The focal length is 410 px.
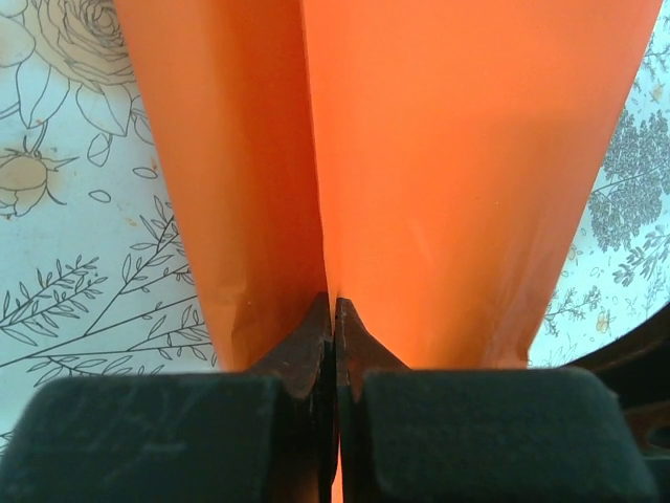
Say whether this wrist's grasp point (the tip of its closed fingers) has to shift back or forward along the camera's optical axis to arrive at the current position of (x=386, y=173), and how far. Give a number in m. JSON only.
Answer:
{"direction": "forward", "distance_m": 0.026}

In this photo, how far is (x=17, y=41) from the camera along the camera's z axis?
0.381 feet

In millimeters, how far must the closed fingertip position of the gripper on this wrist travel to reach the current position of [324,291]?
8

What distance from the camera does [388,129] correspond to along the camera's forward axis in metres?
0.174

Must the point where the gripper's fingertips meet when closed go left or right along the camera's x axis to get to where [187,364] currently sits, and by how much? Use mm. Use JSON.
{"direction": "left", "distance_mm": 53}

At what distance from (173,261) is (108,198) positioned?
0.094 feet

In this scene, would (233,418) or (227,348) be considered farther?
(227,348)

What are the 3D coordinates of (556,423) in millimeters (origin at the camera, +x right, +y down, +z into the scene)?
(17, 13, 31)

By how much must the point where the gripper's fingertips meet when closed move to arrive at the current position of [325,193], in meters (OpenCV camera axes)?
(-0.004, -0.042, 0.013)

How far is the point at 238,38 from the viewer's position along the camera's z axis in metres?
0.136

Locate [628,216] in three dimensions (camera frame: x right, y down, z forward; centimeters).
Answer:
(22.1, -2.7, 30.1)

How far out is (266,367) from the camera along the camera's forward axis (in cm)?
8.3

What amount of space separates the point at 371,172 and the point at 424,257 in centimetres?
4.8

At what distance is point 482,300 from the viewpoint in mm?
210

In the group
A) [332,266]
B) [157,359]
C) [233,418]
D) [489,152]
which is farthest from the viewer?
[489,152]

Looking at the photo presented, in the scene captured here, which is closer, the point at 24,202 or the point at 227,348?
the point at 24,202

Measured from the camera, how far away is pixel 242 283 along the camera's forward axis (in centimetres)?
15.2

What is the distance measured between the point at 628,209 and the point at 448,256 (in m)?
0.197

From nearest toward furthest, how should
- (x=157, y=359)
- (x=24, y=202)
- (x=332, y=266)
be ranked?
(x=24, y=202), (x=157, y=359), (x=332, y=266)

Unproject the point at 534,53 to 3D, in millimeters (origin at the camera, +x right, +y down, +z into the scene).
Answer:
(95, -93, 190)

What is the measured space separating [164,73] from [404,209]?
4.21 inches

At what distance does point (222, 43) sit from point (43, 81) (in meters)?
0.054

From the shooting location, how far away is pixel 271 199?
0.499 ft

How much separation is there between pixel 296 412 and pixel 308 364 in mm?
41

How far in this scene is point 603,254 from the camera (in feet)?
0.938

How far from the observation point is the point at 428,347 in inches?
7.86

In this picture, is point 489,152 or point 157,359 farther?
point 489,152
